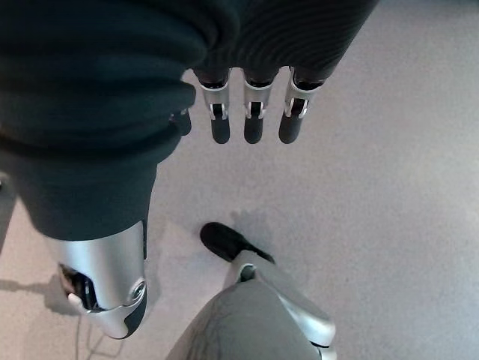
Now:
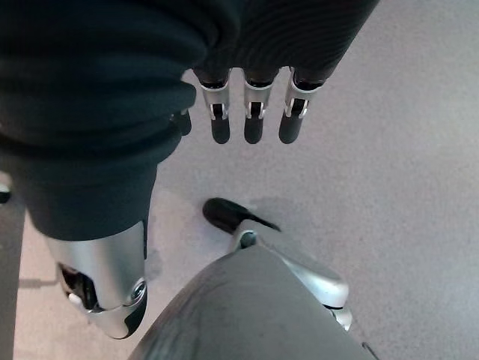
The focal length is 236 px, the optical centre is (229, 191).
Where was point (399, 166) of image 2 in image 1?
[387, 216]
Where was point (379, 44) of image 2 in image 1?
[380, 103]
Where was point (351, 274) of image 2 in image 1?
[334, 313]
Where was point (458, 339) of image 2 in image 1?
out of view
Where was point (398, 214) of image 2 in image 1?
[382, 261]
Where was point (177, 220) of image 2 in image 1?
[173, 239]
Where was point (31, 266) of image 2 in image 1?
[9, 266]
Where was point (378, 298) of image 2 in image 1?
[356, 340]
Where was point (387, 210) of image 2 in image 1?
[373, 255]
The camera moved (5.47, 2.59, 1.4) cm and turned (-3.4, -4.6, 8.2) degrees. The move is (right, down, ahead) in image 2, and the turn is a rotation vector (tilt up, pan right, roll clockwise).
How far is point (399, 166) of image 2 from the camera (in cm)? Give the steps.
Same point in image 1: (387, 216)
Lens distortion: small
With the camera's turn undone = (387, 216) rotated by (3.4, 4.6, -8.2) degrees = (417, 178)
Disparity in x = 417 − 399 = 18 px
Pixels from centre = 417 − 229 = 188 px
Depth = (focal length × move right − pixels from centre × move ahead) ÷ disparity = (236 × 5.47 − 188 × 1.4) ÷ 18 = (1290.92 − 263.2) ÷ 18 = 1027.72 ÷ 18 = 57.1 cm
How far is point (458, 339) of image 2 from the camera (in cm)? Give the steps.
Same point in image 1: out of view, so can't triangulate
Estimated depth ≈ 52.0 cm
